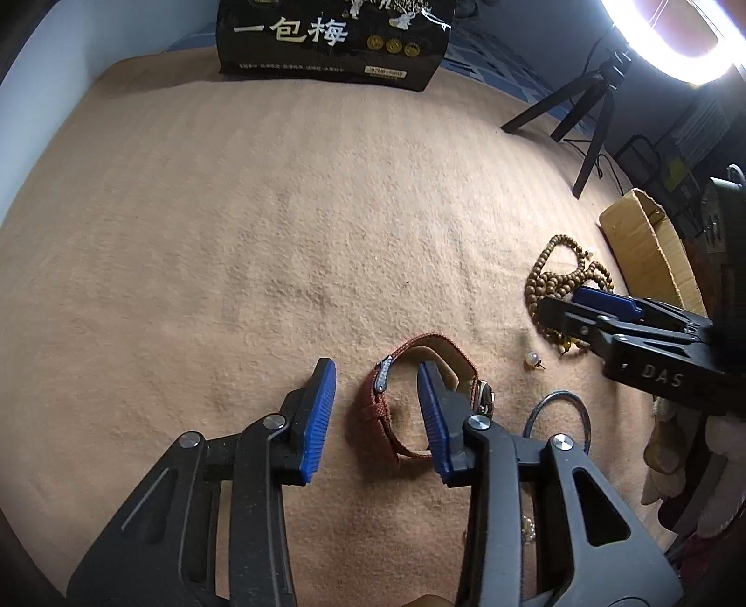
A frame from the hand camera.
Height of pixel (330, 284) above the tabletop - 0.0 centimetres
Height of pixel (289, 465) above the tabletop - 4.9 centimetres
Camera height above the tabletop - 12.9 centimetres
